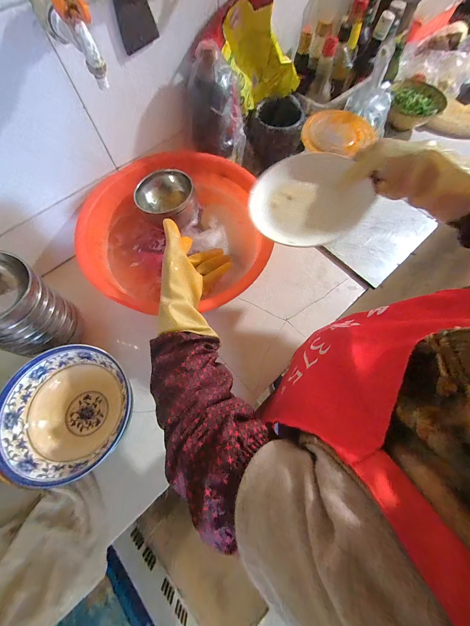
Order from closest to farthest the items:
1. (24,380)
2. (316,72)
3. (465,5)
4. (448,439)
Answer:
(448,439) → (24,380) → (316,72) → (465,5)

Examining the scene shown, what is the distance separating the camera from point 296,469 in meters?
0.186

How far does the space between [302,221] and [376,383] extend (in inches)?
12.63

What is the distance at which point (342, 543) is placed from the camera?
0.124 meters

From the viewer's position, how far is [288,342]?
57.3cm

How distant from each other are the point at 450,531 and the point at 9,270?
0.567 m

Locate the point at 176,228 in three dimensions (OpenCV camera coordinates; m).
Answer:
(-0.100, -0.146, 0.413)

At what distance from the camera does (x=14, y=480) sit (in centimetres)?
35.4

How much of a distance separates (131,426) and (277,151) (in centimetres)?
77.9

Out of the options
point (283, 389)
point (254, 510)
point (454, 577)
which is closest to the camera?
point (454, 577)

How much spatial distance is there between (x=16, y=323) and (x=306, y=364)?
455mm

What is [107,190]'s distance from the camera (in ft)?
1.825

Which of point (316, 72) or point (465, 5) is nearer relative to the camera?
point (316, 72)

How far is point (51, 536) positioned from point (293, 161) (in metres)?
0.807

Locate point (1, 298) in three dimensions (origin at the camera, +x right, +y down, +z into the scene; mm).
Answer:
(-363, -22, 372)

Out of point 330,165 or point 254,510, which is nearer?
point 254,510

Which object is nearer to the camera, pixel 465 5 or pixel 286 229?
pixel 286 229

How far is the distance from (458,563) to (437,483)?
0.033m

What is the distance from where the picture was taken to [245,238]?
1.909ft

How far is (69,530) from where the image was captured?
0.428m

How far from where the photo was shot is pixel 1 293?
38.6 cm

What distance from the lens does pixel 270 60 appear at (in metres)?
0.544

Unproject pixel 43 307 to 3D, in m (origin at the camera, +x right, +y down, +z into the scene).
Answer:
(-0.358, -0.010, 0.446)
